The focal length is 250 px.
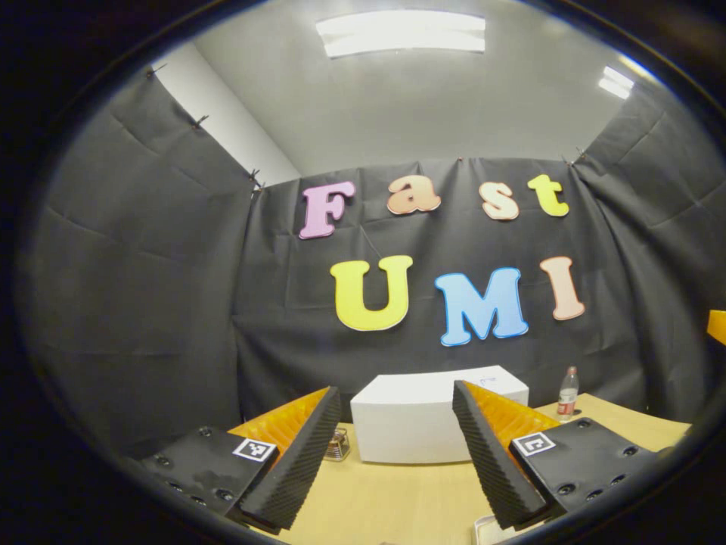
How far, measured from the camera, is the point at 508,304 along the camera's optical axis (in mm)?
843

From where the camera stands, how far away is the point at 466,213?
1.05m

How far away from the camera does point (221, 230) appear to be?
1043 millimetres

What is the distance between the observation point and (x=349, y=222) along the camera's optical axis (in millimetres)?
1182

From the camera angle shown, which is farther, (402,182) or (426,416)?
(402,182)

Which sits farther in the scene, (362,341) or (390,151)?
(390,151)

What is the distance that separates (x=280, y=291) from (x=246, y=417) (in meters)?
0.76

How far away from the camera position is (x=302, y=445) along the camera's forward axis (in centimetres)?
7.3

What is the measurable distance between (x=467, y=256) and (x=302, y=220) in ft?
2.80

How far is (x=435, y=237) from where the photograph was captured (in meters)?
1.04

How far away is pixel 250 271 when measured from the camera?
43.68 inches

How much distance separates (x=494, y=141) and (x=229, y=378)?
319.1cm

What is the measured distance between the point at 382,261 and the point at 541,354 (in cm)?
82.3

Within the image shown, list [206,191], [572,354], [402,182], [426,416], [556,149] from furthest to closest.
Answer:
[556,149]
[402,182]
[206,191]
[572,354]
[426,416]

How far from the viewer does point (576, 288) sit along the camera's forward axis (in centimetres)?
78.3

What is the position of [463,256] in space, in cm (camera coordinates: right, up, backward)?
(42.5, 7.7, -96.6)

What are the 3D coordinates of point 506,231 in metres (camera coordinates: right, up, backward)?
(0.659, 0.223, -0.968)

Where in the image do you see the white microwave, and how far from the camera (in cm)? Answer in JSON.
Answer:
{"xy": [426, 424], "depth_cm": 46.5}

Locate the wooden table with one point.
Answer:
(389,507)
